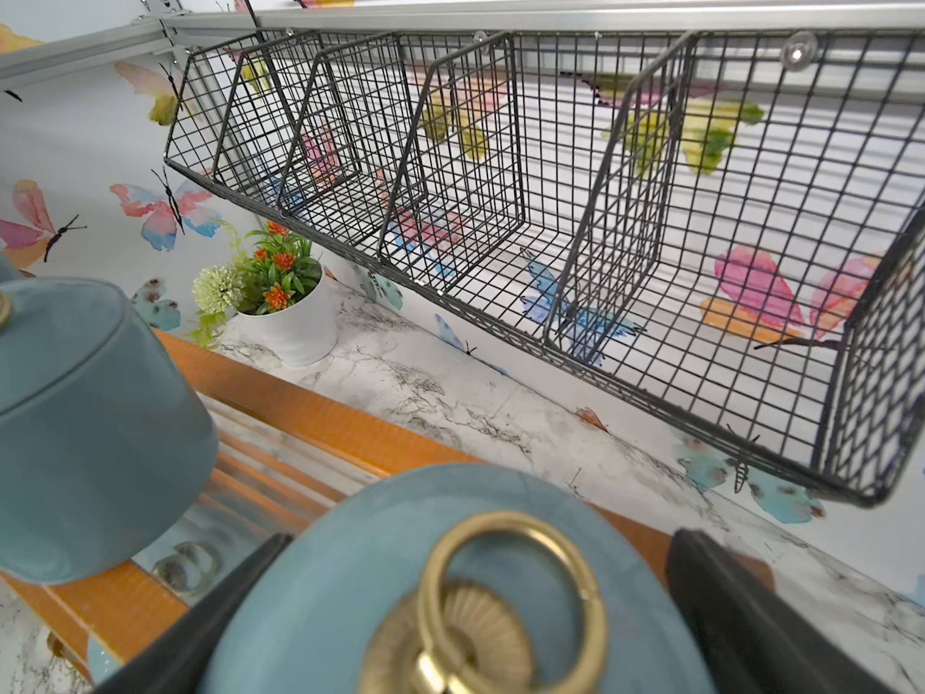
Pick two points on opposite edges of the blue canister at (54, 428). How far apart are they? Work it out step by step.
True size ≈ 9.7 cm
Endpoints: (54, 279), (54, 583)
Apparent size = 583 - 279 = 304 px
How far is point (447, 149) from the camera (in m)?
0.413
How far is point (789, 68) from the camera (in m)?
0.191
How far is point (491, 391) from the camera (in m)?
0.558
